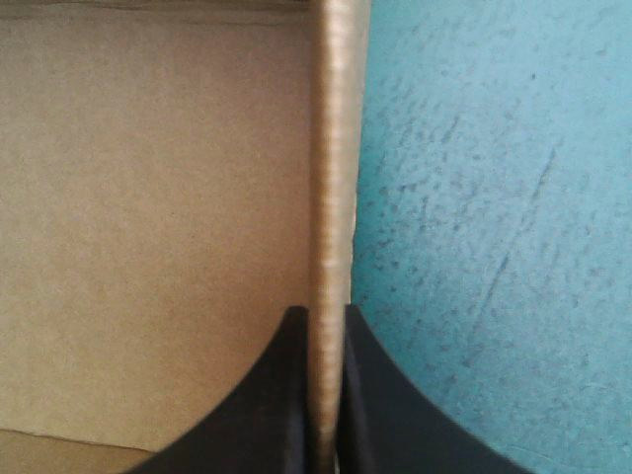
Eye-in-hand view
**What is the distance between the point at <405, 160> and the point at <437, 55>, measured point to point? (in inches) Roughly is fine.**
2 inches.

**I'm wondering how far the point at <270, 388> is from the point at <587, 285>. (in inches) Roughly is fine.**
7 inches.

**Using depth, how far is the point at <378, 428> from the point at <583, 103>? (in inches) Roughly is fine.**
9 inches.

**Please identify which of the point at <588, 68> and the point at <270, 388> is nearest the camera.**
The point at <270, 388>.

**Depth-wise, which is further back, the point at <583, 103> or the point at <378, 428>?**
The point at <583, 103>.

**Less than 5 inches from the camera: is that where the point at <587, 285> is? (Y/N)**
N.

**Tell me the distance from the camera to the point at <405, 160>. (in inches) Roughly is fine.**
10 inches.

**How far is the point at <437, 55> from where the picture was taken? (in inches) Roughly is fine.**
10 inches.

